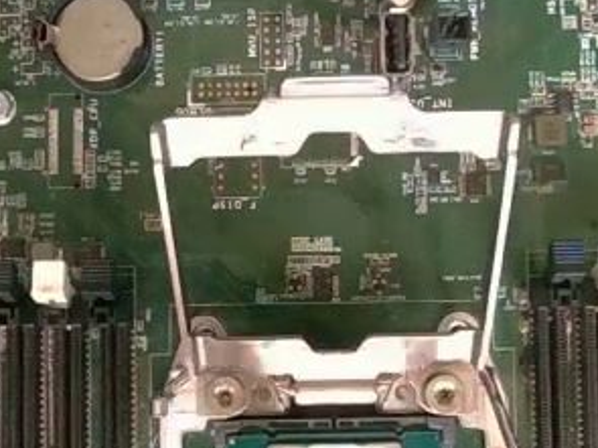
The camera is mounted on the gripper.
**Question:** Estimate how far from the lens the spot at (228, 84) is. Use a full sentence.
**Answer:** The spot at (228, 84) appears at a camera distance of 18.2 cm.

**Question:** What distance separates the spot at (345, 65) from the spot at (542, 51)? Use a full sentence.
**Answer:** The estimated distance from the spot at (542, 51) to the spot at (345, 65) is 4.4 cm.

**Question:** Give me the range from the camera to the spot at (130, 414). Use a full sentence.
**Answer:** From the viewpoint of this photo, the spot at (130, 414) is 17.3 cm away.

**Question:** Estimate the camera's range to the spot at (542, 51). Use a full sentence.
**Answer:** The spot at (542, 51) has a depth from the camera of 18.2 cm.

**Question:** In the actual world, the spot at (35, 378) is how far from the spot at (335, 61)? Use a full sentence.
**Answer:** The straight-line distance between the spot at (35, 378) and the spot at (335, 61) is 9.6 cm.

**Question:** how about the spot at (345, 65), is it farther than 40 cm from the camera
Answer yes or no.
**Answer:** no

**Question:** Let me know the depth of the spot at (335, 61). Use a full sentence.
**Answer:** The spot at (335, 61) lies at roughly 18.2 cm from the camera.

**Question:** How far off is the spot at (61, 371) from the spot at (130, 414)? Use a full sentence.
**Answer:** Taking depth into account, the spot at (130, 414) and the spot at (61, 371) are 1.7 cm apart.

